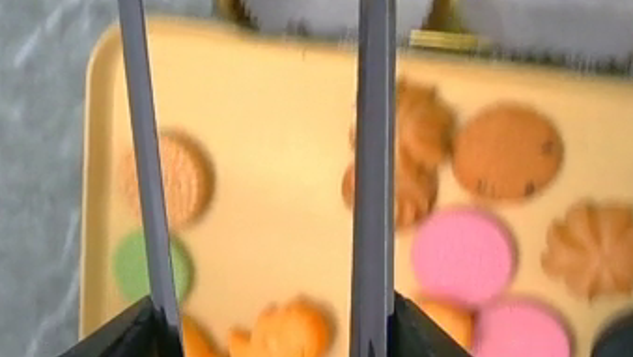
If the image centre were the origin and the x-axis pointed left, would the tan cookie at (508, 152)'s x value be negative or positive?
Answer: negative
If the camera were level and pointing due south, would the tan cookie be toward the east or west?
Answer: west
